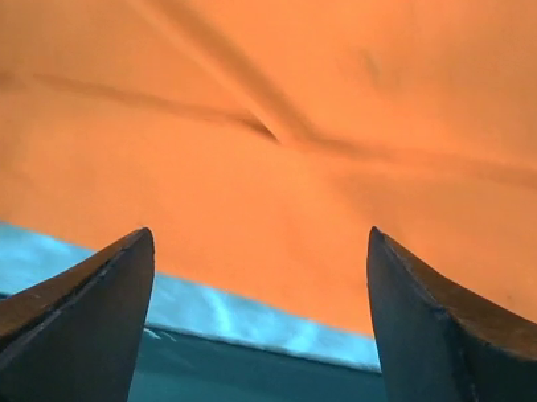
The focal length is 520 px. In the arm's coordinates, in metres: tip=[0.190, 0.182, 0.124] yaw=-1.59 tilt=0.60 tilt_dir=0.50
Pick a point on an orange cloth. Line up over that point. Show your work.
Orange cloth: at (255, 62)
Where the gripper would land: (341, 141)
Offset right in the picture ≈ -0.042 m
Offset up in the picture ≈ 0.035 m
Picture right, in the arm's axes = (cos(yaw), sin(yaw)) = (cos(-1.59), sin(-1.59)) = (-0.019, -1.000)
Picture up, in the arm's axes = (-sin(yaw), cos(yaw)) = (1.000, -0.019)
Move = offset right × picture right + offset up × picture up = -0.042 × (-0.019, -1.000) + 0.035 × (1.000, -0.019) = (0.036, 0.041) m
Target = tip + move = (0.190, 0.182) + (0.036, 0.041) = (0.226, 0.223) m
Distance to move = √(0.036² + 0.041²) = 0.055 m
Lined up to begin with (within 0.02 m)? 0.055 ≥ 0.02, so no
